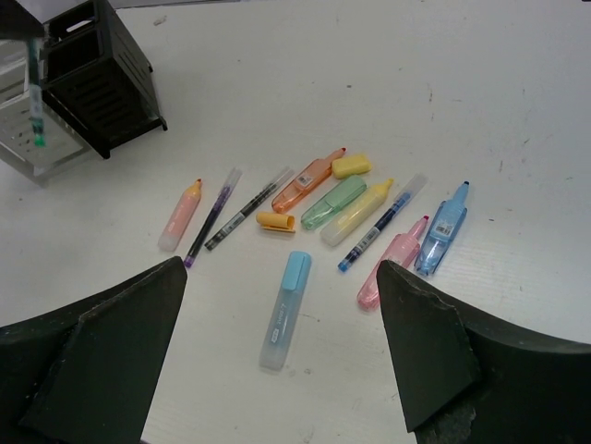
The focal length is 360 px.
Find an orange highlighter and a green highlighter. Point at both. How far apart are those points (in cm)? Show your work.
Orange highlighter: pixel (319, 170), depth ~ 43.1 cm
Green highlighter: pixel (352, 187), depth ~ 40.8 cm
Gap across the image ~ 4.2 cm
Depth gap = 43.1 - 40.8 = 2.3 cm
Straight-line distance = sqrt(gap across the image**2 + depth gap**2) = sqrt(4.2**2 + 2.3**2) = 4.8 cm
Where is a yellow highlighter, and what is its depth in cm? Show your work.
Location: (367, 203)
Edge pixels: (324, 241), (392, 181)
Size in the image = sqrt((392 - 324)**2 + (241 - 181)**2) = 91 px
Actual size ~ 10.4 cm
Distance = focal length * actual size / size in the image = 360 * 10.4 / 91 = 41.1 cm
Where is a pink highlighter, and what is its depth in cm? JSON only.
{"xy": [403, 249], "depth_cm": 35.8}
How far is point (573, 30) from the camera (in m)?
0.456
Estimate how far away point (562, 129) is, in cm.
39.2
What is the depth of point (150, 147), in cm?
54.5
